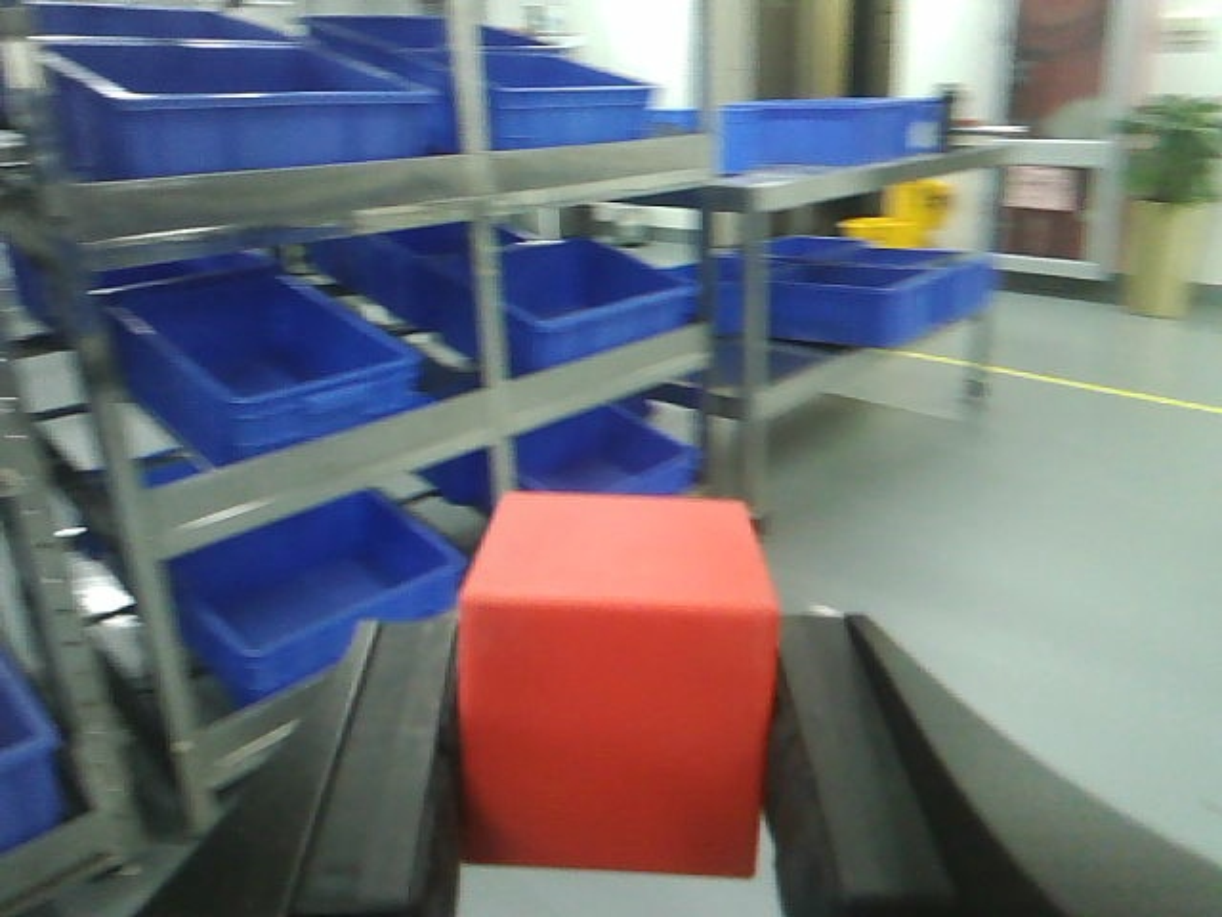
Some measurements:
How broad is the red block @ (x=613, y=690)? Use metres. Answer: 0.032 metres
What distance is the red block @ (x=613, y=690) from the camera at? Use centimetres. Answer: 9.7 centimetres
